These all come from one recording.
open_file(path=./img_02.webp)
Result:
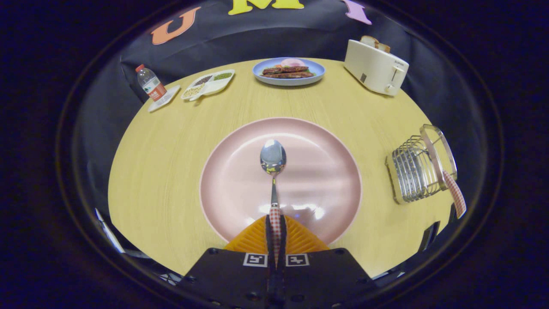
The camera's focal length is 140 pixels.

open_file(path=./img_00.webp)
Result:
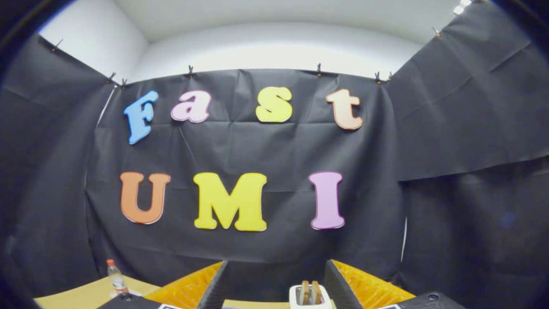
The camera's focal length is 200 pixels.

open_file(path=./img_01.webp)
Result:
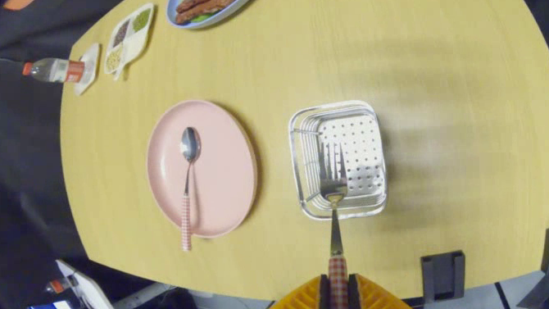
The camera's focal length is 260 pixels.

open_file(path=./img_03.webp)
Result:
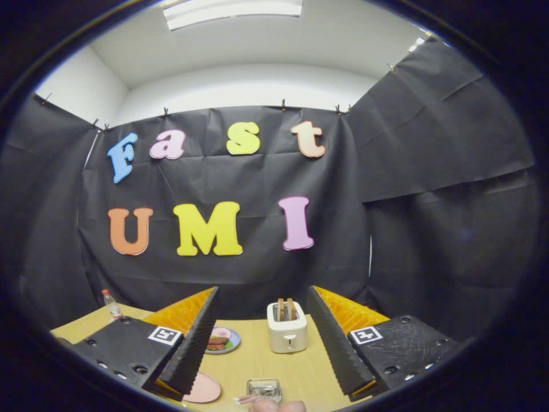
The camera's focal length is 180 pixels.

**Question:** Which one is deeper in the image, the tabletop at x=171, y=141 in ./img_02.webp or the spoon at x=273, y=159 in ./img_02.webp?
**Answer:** The tabletop, by depth.

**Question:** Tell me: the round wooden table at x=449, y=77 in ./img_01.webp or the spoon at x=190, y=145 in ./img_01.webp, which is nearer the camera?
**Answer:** That would be the round wooden table.

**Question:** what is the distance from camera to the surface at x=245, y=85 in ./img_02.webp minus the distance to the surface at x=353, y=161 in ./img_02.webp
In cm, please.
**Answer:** By about 15.4 centimetres.

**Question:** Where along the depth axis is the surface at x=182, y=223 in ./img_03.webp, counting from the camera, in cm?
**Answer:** Somewhere near 85.8 centimetres.

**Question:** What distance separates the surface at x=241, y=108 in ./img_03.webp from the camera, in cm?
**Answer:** It's about 105.4 centimetres away.

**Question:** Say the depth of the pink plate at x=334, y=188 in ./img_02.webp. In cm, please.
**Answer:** 16.1 centimetres from the camera.

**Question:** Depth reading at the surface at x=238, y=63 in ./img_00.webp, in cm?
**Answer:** Maybe 120.6 centimetres.

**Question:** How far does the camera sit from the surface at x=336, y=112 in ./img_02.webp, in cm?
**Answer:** It's roughly 24.3 centimetres from the lens.

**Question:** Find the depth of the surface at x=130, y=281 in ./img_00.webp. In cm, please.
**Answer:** Around 59.8 centimetres.

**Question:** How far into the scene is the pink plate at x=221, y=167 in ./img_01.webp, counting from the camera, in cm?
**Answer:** 36.7 centimetres from the camera.

